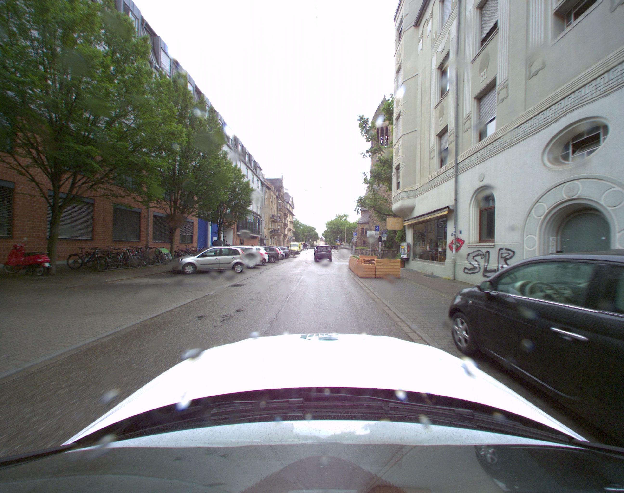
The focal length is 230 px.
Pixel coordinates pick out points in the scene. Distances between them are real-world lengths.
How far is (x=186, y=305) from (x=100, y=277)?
245 inches

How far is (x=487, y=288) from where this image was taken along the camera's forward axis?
2.78 metres

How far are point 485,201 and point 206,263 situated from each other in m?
13.1

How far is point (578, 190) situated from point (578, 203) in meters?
0.30

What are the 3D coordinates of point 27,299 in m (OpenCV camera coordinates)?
(-7.57, 1.40, 6.12)

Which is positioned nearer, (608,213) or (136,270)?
(608,213)

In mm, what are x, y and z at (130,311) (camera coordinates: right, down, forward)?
(-4428, 1551, 5552)

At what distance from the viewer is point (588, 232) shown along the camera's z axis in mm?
5421

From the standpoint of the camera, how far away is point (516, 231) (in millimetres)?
7145

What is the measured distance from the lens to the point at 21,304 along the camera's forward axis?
219 inches

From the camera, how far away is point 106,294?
703 cm

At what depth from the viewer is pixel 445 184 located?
37.4 ft

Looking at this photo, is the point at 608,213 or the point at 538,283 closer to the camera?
the point at 538,283

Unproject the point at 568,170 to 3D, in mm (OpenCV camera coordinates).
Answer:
(6121, -1791, 5657)

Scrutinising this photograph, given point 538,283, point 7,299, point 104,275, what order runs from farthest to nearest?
point 104,275, point 7,299, point 538,283

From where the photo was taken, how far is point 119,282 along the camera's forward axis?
9264 millimetres

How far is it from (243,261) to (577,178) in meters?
13.3

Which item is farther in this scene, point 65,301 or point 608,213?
point 65,301

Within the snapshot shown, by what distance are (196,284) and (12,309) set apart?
4.69m

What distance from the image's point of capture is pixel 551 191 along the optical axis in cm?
604

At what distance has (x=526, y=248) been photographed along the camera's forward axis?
680 cm

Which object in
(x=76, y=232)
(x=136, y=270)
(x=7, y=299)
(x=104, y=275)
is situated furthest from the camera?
(x=76, y=232)

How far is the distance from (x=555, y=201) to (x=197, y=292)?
10777 millimetres
